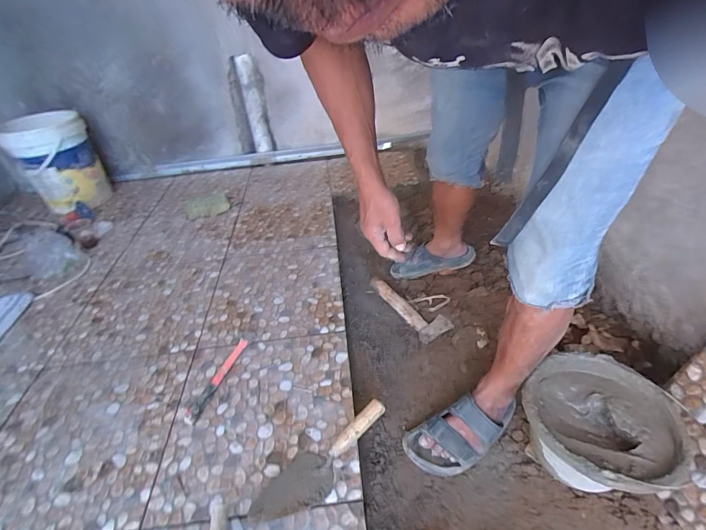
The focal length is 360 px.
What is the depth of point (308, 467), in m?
0.637
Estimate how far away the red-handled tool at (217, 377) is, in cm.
86.4
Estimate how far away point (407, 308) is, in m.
1.019
